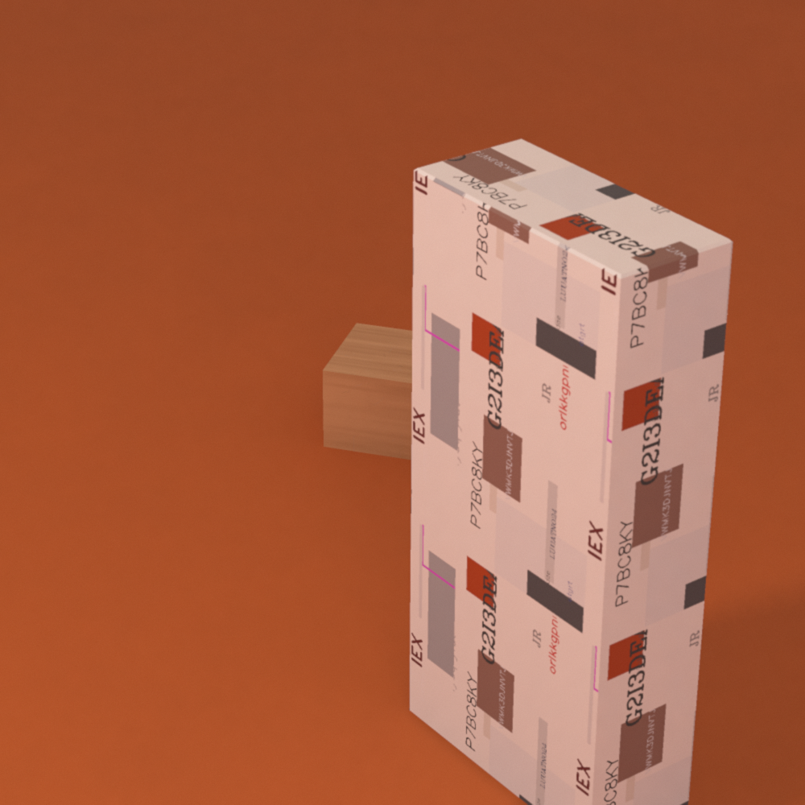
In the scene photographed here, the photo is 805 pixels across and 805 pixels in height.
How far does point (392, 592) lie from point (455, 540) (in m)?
0.116

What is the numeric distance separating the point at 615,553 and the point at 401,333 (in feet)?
0.937

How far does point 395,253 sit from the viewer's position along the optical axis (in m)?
1.043

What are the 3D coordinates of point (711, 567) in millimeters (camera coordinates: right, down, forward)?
(108, 58, 812)

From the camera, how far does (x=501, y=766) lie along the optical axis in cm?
69.9

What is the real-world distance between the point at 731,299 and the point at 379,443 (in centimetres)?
20.5

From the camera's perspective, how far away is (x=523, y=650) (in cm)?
67.1

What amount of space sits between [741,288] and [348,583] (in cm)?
29.1

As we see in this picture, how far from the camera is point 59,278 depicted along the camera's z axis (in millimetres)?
1018

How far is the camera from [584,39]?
4.250ft

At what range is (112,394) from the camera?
923 mm

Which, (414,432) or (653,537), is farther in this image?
(414,432)

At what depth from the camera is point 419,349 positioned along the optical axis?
67.1cm

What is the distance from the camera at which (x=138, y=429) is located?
897 mm

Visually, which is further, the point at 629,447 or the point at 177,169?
the point at 177,169

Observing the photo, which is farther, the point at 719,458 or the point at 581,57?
the point at 581,57

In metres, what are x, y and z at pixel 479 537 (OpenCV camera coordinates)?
(0.022, 0.039, 0.673)
